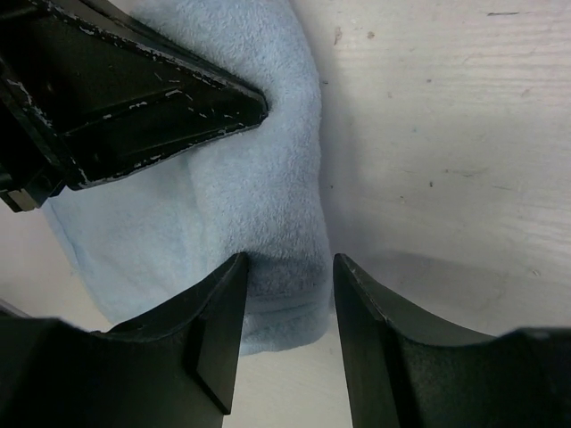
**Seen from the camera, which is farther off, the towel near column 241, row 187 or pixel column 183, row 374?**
The towel near column 241, row 187

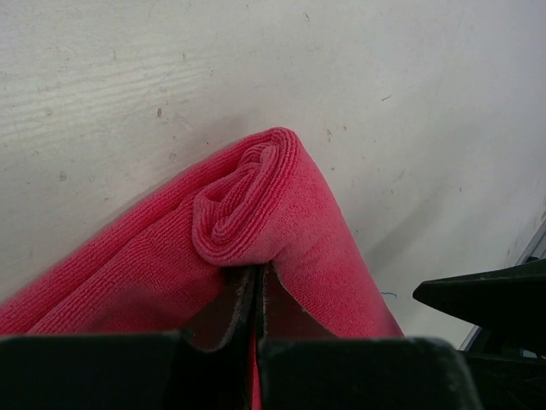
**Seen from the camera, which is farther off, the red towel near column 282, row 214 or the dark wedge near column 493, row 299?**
The dark wedge

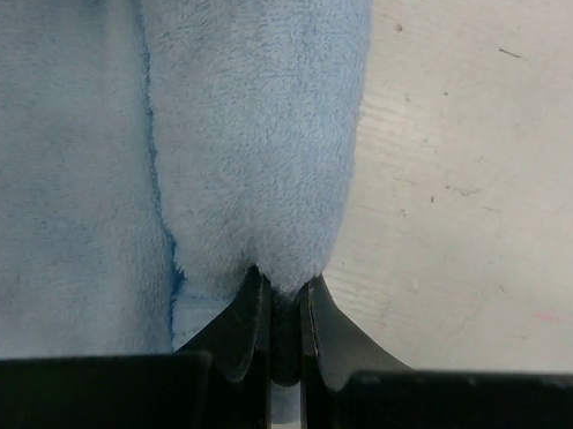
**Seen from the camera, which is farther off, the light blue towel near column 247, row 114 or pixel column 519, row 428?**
The light blue towel near column 247, row 114

